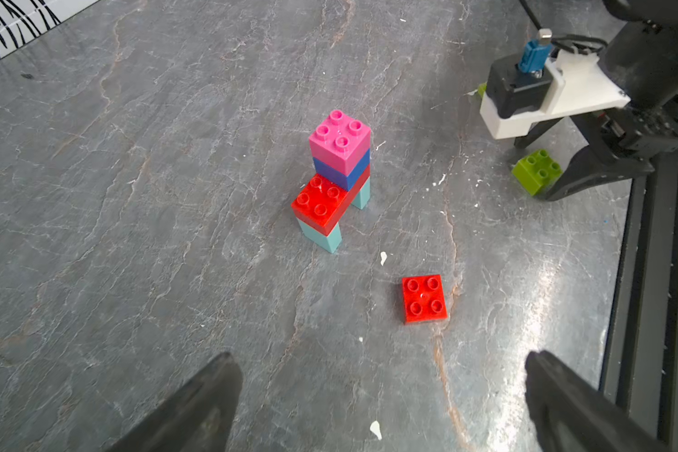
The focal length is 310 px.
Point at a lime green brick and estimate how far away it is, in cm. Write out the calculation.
Position in the image: (536, 171)
Endpoints: (520, 183), (552, 159)
Size in the image = √((552 - 520)² + (183 - 159)²) = 40 px
True size ≈ 3.7 cm
Distance from the camera = focal length × true size / size in the image = 310 × 3.7 / 40 = 28.7 cm
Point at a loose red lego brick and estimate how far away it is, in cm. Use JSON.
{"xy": [425, 298], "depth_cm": 23.8}
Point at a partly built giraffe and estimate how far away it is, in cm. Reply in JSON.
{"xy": [338, 180], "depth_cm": 23.1}
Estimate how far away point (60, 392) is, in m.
0.22
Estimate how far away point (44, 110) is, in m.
0.34
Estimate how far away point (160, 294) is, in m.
0.25
